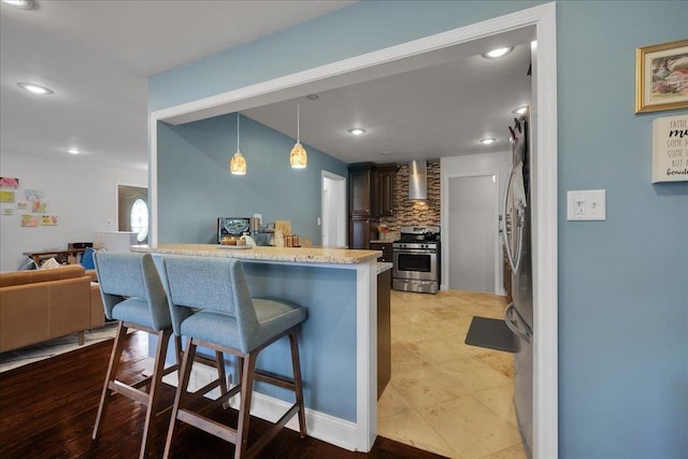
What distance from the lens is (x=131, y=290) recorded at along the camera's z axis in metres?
1.61

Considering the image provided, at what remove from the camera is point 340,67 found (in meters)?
1.66

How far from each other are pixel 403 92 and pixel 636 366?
2.43m

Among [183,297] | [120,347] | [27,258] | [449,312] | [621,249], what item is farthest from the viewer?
[27,258]

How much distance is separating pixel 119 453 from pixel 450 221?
17.0 ft

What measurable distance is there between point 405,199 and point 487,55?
3.78 m

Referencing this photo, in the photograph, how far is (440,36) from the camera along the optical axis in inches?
55.8

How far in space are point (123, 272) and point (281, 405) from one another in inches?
47.2

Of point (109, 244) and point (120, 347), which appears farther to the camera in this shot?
point (109, 244)

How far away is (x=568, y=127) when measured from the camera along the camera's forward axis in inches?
47.1

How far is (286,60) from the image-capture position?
186 cm

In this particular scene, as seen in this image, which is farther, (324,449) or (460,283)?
(460,283)

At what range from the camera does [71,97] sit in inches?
116

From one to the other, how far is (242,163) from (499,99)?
2494 millimetres

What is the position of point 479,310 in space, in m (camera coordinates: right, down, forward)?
(1.91, 1.14, 4.19)

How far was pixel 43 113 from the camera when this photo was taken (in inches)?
134

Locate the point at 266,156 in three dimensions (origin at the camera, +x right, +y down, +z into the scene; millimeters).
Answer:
(-959, -899, 3658)

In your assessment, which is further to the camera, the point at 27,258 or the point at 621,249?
the point at 27,258

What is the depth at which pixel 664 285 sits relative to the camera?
1.09 m

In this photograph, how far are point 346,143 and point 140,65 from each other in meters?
2.62

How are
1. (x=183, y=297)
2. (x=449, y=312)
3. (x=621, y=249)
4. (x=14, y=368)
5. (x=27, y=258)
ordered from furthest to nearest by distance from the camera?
(x=27, y=258) → (x=449, y=312) → (x=14, y=368) → (x=183, y=297) → (x=621, y=249)

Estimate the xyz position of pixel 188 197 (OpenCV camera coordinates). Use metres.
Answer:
(-1.40, -0.29, 2.68)

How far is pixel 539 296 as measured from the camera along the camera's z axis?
124 centimetres
